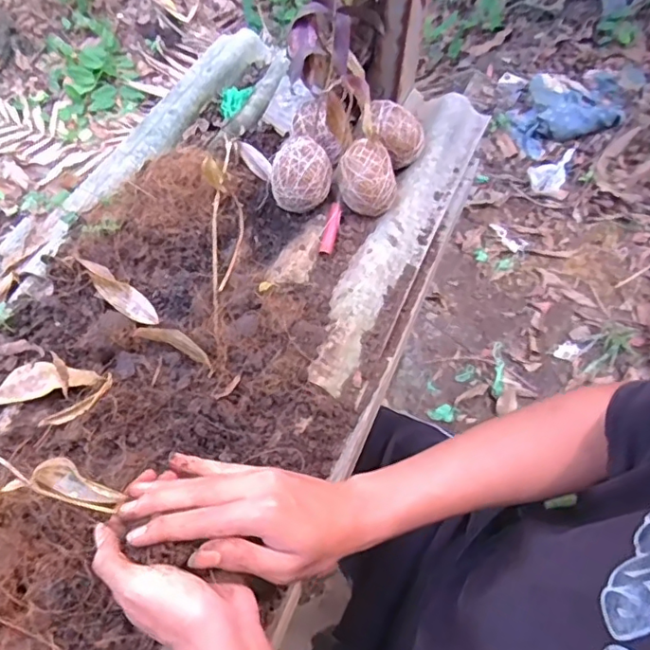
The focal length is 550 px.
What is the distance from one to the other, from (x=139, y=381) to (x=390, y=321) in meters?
0.24

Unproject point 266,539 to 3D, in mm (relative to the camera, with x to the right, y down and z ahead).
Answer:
(-36, 134, 348)

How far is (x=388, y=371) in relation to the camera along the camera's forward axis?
51.3 cm

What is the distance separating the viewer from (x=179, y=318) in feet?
1.70

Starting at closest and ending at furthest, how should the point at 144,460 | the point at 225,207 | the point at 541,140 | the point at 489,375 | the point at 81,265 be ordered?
the point at 144,460 < the point at 81,265 < the point at 225,207 < the point at 489,375 < the point at 541,140

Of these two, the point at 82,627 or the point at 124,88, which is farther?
the point at 124,88

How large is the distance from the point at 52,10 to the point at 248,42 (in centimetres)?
203.5

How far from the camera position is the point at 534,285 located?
138.1 centimetres

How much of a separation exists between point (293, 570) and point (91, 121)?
82.23 inches

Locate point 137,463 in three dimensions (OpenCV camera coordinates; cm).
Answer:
(-15.3, 11.3, 45.3)

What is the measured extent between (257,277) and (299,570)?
279 millimetres

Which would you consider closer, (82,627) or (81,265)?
(82,627)

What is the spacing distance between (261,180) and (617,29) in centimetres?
171.3

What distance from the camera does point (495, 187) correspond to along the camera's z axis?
1562mm

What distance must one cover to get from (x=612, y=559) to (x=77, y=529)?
0.36 m

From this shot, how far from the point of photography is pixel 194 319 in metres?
0.52

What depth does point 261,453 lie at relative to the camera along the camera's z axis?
452 mm

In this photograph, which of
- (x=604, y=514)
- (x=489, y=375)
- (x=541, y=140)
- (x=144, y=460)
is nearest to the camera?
(x=604, y=514)

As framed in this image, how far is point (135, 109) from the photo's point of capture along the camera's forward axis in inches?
81.22

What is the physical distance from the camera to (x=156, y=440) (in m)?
0.47

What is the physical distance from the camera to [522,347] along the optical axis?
1.31 meters

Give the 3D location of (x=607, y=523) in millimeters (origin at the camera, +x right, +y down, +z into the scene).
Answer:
(173, 121, 337)

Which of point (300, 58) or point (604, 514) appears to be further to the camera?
point (300, 58)
